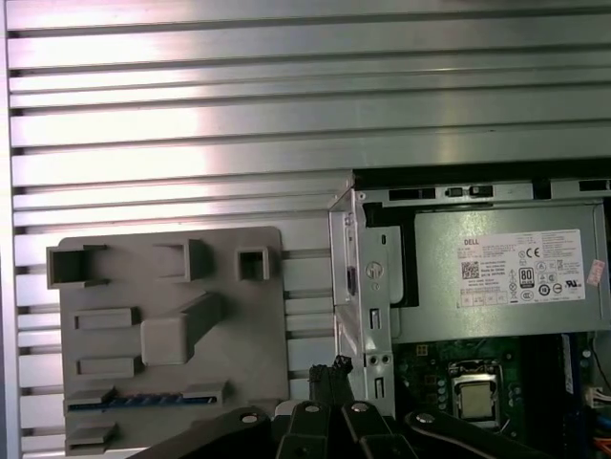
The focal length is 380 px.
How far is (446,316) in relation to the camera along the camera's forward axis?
0.22 meters

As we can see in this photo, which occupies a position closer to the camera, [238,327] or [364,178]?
[364,178]

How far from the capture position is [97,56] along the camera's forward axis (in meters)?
0.38

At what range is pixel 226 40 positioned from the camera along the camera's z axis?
1.260ft

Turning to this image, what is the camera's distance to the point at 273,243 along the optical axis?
1.231 ft

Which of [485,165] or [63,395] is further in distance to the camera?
[63,395]

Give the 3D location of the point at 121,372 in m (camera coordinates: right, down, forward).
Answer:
(-0.172, 0.130, 0.355)

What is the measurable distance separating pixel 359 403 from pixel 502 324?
145mm

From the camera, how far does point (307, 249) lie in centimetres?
38.1

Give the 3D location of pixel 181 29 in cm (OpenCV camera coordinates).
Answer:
(-12.5, -21.1, 38.5)

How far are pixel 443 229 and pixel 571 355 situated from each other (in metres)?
0.23

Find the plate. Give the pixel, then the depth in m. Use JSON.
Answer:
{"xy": [173, 288], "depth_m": 0.369}

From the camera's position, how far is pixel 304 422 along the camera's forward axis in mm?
103

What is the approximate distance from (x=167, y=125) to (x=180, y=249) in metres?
0.13

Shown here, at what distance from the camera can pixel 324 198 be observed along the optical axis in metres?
0.38

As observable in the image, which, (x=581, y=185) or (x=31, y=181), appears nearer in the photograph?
(x=581, y=185)

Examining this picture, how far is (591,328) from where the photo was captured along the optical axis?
0.736 ft

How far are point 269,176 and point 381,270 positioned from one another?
20.4 centimetres

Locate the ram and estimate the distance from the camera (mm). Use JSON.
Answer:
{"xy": [144, 400], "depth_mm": 354}
